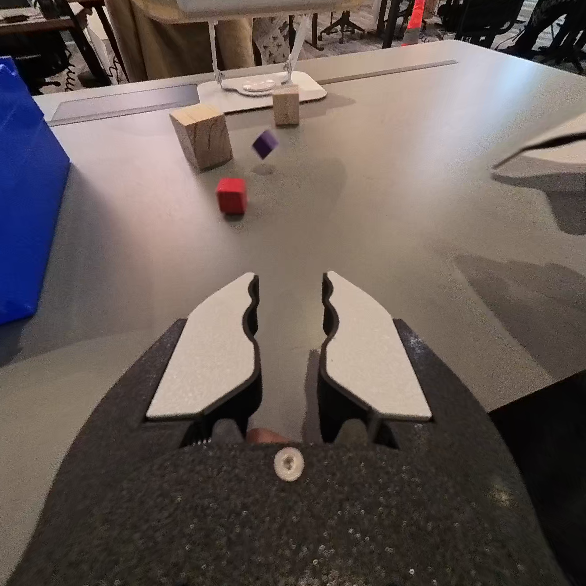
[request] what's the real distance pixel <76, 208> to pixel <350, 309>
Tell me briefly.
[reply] Around 0.335 m.
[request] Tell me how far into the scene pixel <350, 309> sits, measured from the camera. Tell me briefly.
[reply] It's about 0.097 m away.
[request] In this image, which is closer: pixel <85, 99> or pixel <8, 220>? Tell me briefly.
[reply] Pixel <8, 220> is in front.
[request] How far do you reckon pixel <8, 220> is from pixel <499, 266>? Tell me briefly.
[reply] I'd say 0.399 m.
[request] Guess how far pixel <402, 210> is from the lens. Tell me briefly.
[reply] It's roughly 0.257 m from the lens.
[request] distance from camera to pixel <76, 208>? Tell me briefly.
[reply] 0.275 m from the camera.
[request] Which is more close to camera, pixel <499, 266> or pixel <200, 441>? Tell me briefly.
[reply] Pixel <200, 441>, by the look of it.
